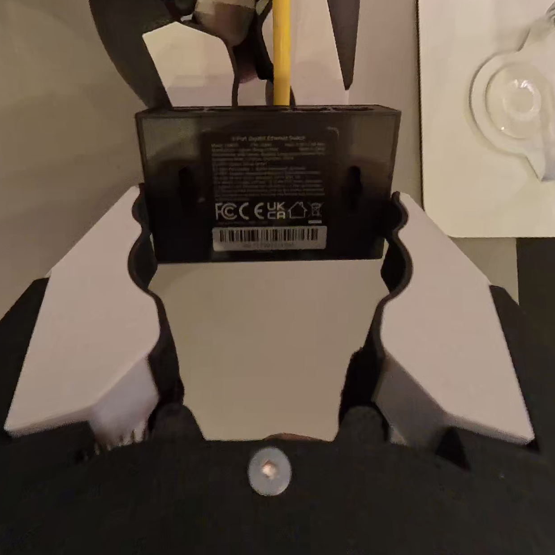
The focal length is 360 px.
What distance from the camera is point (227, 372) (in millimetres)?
289

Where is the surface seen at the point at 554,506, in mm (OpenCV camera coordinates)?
(38, 30, 57)

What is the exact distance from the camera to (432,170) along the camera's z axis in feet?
0.95

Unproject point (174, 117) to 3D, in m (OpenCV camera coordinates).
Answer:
(-0.032, -0.050, 0.103)

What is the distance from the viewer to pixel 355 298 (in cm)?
29.7

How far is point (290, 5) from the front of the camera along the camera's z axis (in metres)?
0.11

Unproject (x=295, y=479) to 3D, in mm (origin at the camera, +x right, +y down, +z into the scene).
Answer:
(2, 26, 54)

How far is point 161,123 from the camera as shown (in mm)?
104

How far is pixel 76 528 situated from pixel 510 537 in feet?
0.17

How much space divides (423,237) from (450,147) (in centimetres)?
23.3

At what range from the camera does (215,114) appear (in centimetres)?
10.4

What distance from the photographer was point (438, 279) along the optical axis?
90mm

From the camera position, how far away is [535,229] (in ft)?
1.01

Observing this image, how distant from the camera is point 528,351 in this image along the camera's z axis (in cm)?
7.6

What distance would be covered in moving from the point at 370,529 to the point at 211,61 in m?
0.13
